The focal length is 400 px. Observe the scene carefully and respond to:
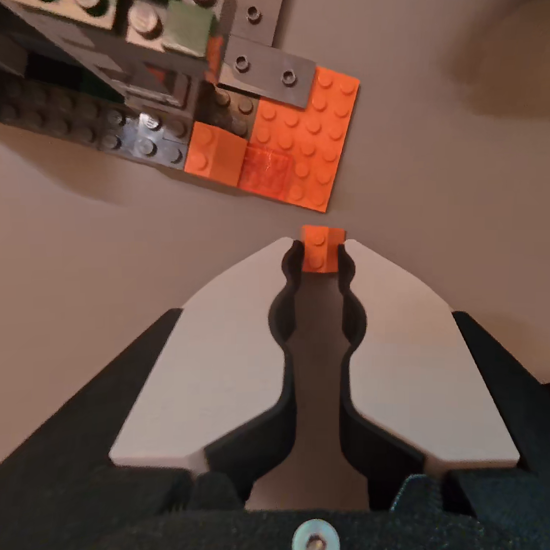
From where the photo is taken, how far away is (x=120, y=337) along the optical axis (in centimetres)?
15.5

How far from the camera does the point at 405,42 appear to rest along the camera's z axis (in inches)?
5.46

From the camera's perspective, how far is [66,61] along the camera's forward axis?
137 millimetres

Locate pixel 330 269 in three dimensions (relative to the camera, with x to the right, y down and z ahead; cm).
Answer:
(2.2, -0.2, 14.2)

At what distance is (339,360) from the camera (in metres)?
0.15

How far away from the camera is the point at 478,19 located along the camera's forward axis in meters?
0.14

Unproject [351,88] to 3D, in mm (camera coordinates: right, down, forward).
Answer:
(28, -66, 137)

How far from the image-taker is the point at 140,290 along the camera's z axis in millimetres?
152

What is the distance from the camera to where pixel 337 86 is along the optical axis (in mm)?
139

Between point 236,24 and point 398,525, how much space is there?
147 millimetres

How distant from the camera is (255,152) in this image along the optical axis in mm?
140
